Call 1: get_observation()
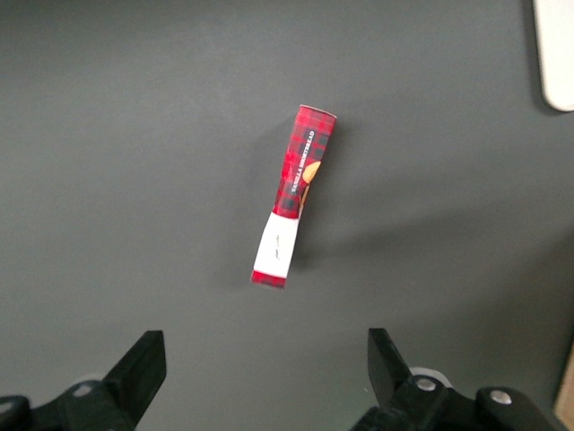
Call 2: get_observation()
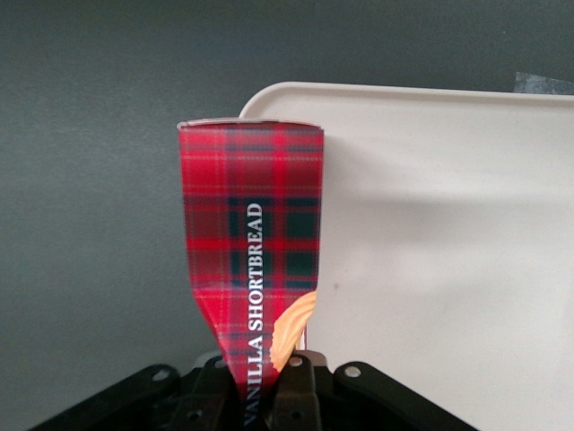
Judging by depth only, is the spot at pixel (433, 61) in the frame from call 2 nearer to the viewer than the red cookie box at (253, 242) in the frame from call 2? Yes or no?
no
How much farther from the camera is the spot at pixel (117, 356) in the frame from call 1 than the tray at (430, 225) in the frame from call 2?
12.8 inches
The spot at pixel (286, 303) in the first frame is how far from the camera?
20.7 inches
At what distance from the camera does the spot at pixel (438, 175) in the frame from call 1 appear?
18.6 inches
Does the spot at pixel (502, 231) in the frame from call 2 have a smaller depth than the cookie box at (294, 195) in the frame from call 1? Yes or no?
yes
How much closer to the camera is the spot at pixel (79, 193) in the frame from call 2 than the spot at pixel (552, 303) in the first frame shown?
11.6 inches
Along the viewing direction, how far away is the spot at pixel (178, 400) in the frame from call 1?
22.7 inches
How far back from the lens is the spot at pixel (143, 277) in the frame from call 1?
20.5 inches
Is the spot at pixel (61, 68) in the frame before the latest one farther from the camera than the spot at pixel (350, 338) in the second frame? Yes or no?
yes
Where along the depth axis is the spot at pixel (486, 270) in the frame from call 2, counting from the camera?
9.5 inches
